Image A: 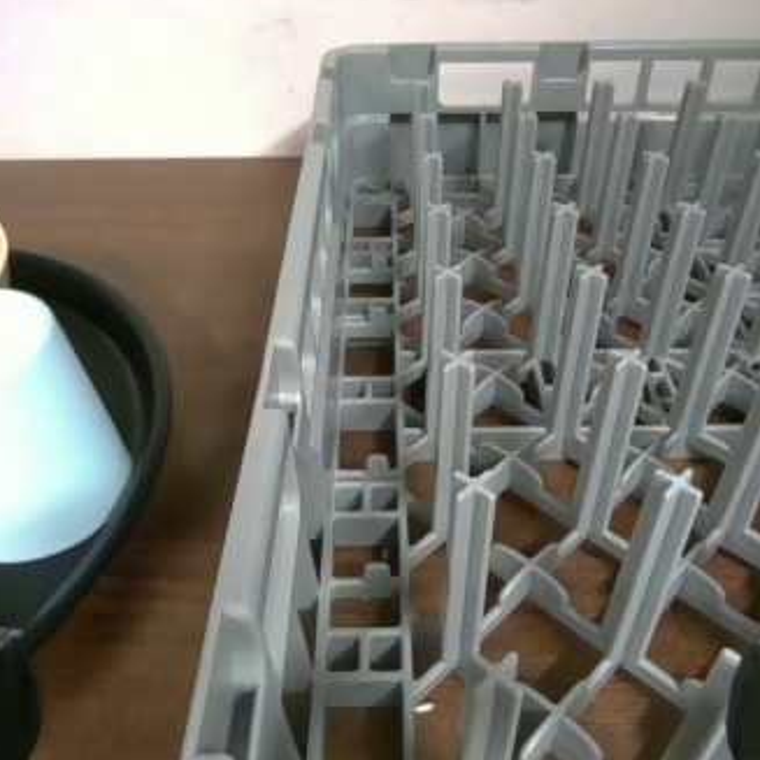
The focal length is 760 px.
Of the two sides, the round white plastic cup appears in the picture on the left.
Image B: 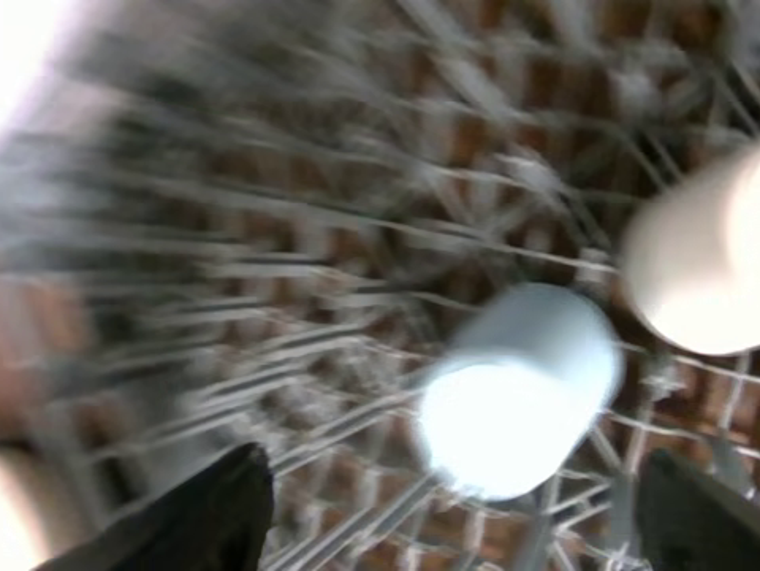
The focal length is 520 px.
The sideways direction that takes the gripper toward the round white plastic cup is right.
